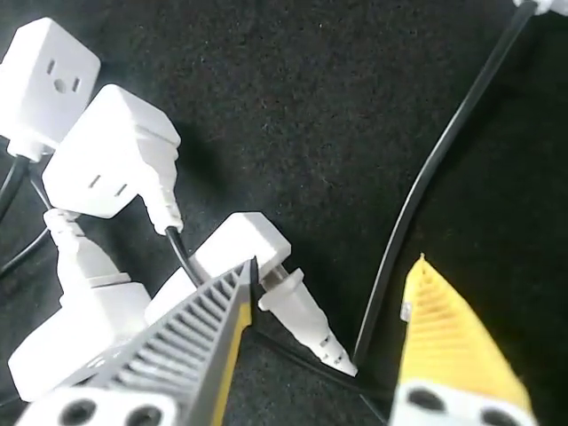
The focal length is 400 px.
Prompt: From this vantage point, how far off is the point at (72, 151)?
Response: 0.147 metres

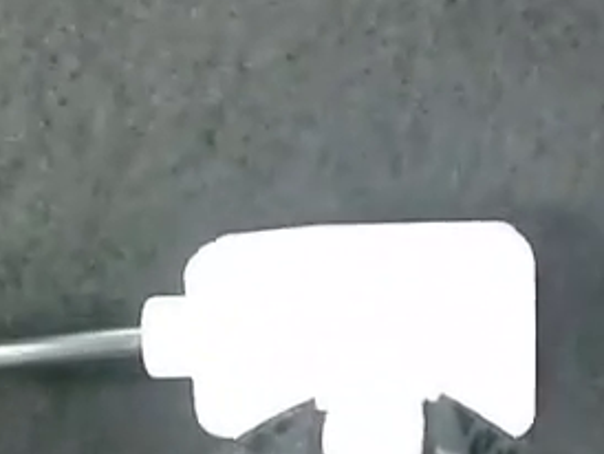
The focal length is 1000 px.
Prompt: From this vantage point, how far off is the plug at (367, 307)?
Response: 0.138 metres

